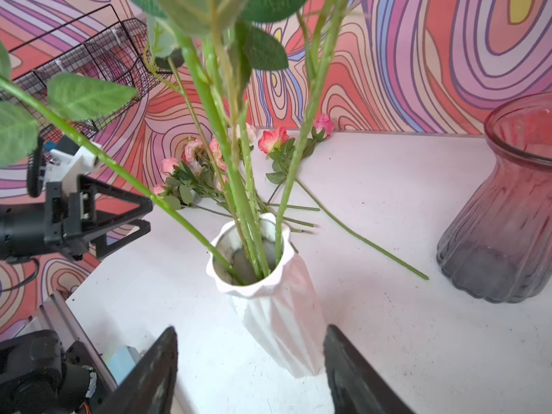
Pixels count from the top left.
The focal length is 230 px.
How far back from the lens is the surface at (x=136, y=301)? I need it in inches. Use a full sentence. Relative to the camera, the surface at (x=136, y=301) sits at a depth of 18.1 in.
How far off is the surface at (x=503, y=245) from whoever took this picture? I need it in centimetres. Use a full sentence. The surface at (x=503, y=245) has a depth from the camera of 27.8 cm.
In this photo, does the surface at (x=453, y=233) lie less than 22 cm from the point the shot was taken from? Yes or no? No.
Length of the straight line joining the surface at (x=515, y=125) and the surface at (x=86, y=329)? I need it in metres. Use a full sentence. The actual distance between the surface at (x=515, y=125) and the surface at (x=86, y=329) is close to 0.730 m.
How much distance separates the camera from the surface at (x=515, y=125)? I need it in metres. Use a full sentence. The surface at (x=515, y=125) has a depth from the camera of 0.251 m.
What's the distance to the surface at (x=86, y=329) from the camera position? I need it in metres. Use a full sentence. From the viewpoint of this photo, the surface at (x=86, y=329) is 0.445 m away.
